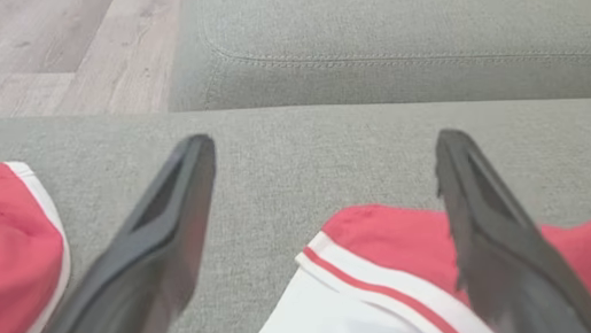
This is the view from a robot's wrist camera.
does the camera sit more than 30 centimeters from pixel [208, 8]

yes

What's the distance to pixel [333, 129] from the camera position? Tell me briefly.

Somewhere near 36.2 centimeters.

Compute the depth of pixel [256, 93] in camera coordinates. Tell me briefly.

53.1 centimeters.

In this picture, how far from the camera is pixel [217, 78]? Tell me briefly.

54.2 centimeters or so.

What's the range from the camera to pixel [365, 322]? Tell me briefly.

21.5 centimeters.

